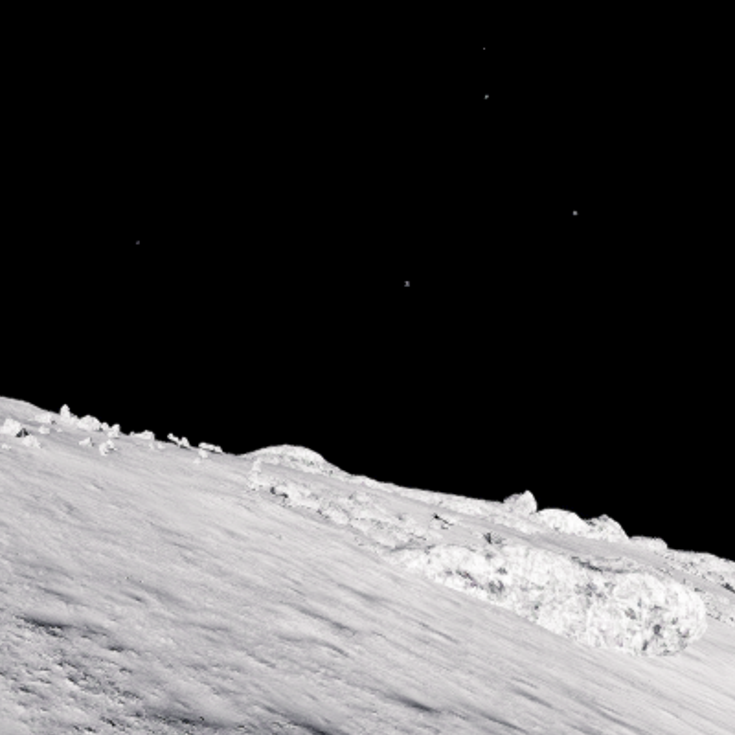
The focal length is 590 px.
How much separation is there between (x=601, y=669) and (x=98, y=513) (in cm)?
1376

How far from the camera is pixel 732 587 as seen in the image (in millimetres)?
41746

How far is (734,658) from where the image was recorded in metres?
24.0

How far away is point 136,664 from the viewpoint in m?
6.32

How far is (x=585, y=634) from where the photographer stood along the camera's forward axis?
60.0 feet

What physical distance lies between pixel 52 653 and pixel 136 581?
143 inches

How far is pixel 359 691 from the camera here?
8.22 metres

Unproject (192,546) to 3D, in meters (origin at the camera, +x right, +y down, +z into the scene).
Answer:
(-3.95, 4.08, 12.66)

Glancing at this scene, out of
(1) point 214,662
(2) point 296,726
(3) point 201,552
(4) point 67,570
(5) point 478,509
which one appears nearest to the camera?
(2) point 296,726

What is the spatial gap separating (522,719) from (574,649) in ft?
26.8

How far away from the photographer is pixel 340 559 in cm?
1686

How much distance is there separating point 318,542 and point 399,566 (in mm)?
2715

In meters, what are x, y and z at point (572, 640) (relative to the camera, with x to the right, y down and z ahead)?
(6.12, 8.38, 17.94)

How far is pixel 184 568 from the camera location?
11.0 metres

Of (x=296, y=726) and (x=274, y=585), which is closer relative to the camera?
(x=296, y=726)

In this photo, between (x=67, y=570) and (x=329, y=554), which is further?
(x=329, y=554)

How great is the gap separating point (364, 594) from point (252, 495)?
7673 millimetres

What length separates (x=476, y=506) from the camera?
120 feet

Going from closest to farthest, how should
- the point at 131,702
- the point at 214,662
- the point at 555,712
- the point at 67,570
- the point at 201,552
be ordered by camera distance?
the point at 131,702, the point at 214,662, the point at 67,570, the point at 555,712, the point at 201,552

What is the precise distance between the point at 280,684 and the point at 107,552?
15.3ft

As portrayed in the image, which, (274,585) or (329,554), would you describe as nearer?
(274,585)

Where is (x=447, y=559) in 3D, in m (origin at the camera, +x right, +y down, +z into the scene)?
(2.52, 6.36, 19.04)

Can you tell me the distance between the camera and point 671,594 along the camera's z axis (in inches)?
790
